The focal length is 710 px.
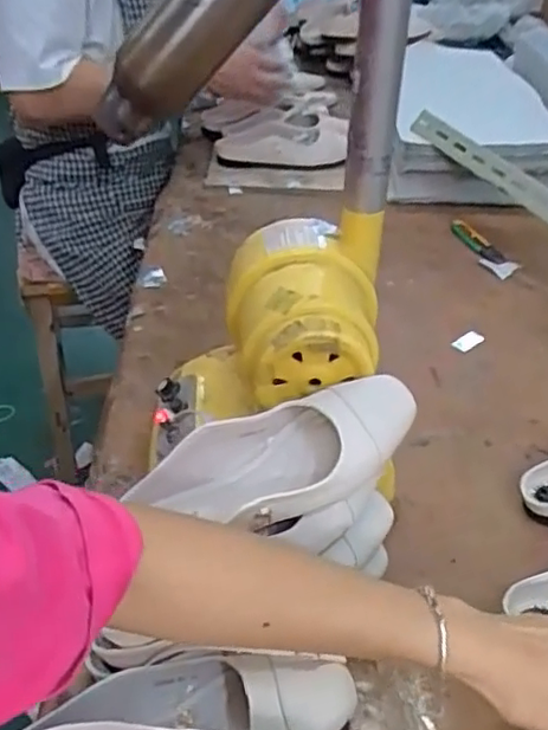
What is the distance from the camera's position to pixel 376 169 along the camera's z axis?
54.6 cm

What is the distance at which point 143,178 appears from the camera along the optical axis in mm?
1263

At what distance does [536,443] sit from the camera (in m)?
0.711

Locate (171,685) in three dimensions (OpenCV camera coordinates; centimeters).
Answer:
(-6.9, 21.6, 46.8)

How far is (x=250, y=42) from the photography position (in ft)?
3.865

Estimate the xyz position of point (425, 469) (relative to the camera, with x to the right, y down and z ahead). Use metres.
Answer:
(0.145, 0.100, 0.669)

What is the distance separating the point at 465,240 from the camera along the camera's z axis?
1.035m

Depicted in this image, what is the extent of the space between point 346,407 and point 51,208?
2.956 feet

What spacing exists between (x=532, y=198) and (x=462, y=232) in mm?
126

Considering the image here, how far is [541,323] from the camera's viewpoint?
2.901 feet

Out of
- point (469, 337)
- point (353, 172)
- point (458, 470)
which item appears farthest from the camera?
point (469, 337)

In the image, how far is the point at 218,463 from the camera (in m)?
0.510

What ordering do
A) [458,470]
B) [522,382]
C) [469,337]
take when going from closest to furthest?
[458,470] < [522,382] < [469,337]

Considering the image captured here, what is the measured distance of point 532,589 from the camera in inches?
21.03

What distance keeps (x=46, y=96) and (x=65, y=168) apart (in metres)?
0.166

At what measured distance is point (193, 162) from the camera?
3.922 feet

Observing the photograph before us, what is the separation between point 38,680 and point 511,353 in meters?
0.657

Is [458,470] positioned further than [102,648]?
Yes

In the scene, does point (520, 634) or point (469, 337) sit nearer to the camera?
point (520, 634)

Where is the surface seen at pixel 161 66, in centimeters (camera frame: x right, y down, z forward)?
(-7.3, -19.3, 48.5)

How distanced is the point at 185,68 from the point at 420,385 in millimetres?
423

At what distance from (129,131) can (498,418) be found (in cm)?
45.7

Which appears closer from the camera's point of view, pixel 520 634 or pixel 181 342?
pixel 520 634
